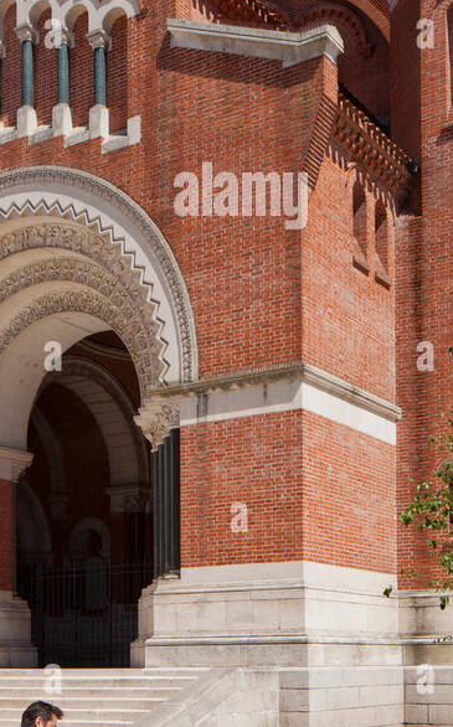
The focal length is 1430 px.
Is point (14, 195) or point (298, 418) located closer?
point (298, 418)

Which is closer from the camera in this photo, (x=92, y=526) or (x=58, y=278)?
(x=58, y=278)

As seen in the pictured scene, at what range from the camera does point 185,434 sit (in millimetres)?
19214

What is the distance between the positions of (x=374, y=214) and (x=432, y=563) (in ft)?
16.7

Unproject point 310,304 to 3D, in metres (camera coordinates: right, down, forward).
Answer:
(1.09, -0.77, 18.45)

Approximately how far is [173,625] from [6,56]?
380 inches

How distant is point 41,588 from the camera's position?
28998 millimetres

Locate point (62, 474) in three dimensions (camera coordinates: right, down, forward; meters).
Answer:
(-3.44, 2.31, 30.24)

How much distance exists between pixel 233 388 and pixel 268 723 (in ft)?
13.8

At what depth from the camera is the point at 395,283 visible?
21.4m

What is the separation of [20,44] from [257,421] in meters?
7.97

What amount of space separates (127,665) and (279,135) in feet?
38.8

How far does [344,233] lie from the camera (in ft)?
64.6

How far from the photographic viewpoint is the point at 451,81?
21.5m

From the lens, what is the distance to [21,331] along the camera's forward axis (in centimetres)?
2360

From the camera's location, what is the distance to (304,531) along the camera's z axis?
1795cm

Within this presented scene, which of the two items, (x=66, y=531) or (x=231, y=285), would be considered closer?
(x=231, y=285)

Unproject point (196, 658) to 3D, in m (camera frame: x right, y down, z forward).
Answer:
(-0.38, 3.72, 18.41)

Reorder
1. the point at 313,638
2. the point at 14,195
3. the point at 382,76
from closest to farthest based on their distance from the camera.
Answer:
1. the point at 313,638
2. the point at 14,195
3. the point at 382,76

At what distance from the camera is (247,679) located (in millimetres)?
17416

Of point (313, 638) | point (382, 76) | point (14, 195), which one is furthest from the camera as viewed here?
point (382, 76)

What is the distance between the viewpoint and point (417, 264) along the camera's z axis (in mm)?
21328

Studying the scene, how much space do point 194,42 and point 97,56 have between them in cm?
206
